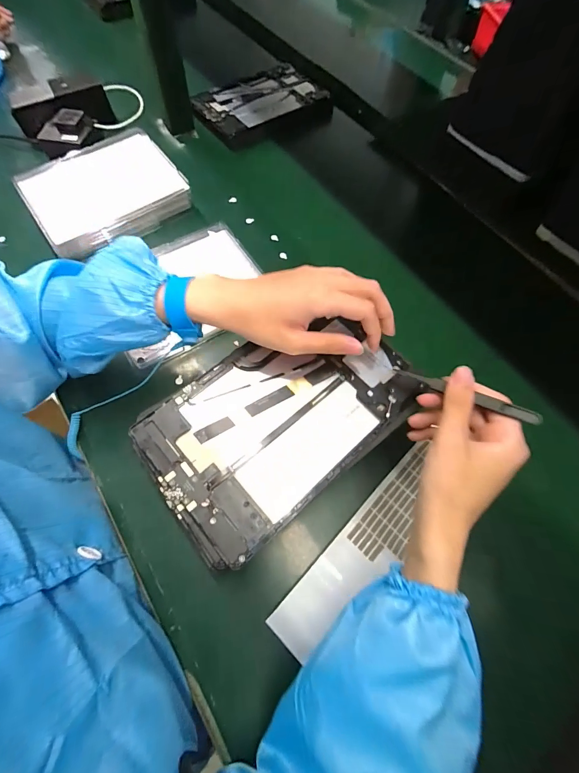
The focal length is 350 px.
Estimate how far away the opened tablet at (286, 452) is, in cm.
31.6
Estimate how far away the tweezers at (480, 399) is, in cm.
28.3
